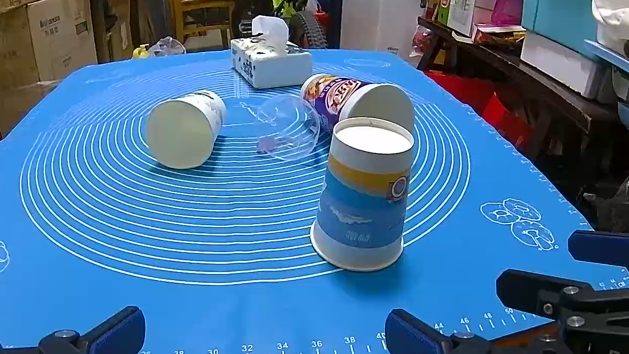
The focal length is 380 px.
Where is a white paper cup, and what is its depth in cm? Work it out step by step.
Pixel: (183, 128)
Edge pixels: (178, 98), (198, 166)
Span in pixels = √((198 - 178)² + (166 - 98)²) = 71 px
True span ≈ 6.6 cm
Distance from the camera = focal length × true span / span in pixels = 380 × 6.6 / 71 = 35.3 cm
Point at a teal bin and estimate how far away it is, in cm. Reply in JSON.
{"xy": [562, 10], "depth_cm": 57.6}
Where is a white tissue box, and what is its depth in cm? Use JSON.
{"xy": [256, 61], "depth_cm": 50.0}
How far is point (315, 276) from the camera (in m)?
0.250
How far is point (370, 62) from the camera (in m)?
0.666
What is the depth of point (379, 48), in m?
1.526
